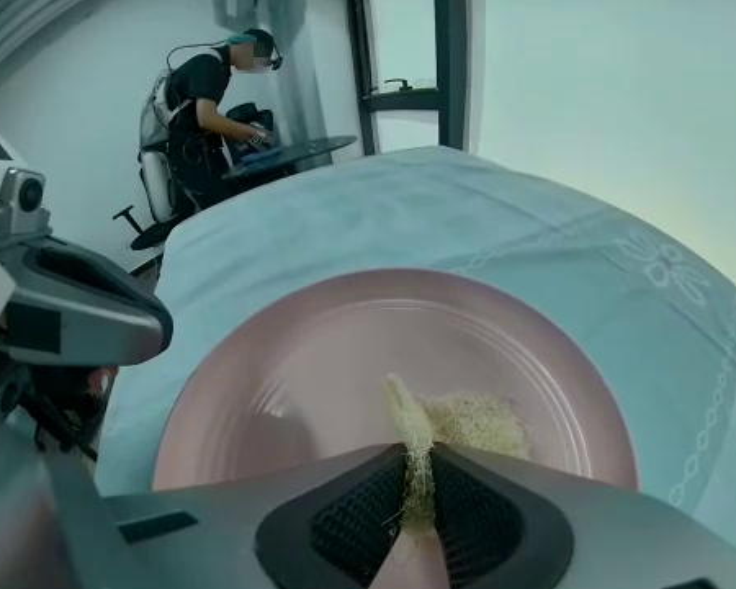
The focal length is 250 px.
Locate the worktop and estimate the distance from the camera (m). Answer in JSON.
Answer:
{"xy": [552, 251], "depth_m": 0.232}

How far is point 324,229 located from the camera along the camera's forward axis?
0.342 m

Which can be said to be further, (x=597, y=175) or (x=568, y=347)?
(x=597, y=175)

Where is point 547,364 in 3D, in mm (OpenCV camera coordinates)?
(112, 43, 125)

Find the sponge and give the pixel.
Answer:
[462,424]

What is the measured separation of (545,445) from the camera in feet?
0.328

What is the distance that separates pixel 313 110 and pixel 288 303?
2048mm

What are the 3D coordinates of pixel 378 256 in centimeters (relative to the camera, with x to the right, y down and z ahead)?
(1.1, -4.2, 27.0)

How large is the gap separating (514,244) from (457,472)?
0.257 meters

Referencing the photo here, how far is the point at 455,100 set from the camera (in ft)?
2.807

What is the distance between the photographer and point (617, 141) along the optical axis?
0.418 meters

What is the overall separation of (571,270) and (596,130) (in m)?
0.692

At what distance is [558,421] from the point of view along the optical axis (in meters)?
0.104

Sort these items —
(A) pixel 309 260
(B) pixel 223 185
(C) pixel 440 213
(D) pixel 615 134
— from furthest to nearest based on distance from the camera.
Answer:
1. (B) pixel 223 185
2. (D) pixel 615 134
3. (C) pixel 440 213
4. (A) pixel 309 260

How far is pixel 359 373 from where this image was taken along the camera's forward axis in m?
0.166

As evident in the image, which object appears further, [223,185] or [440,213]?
[223,185]

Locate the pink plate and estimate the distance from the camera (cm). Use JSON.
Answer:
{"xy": [306, 347], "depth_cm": 18.5}

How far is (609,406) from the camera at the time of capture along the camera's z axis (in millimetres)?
86

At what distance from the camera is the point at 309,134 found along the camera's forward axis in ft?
6.372

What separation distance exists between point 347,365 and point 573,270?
0.798 feet
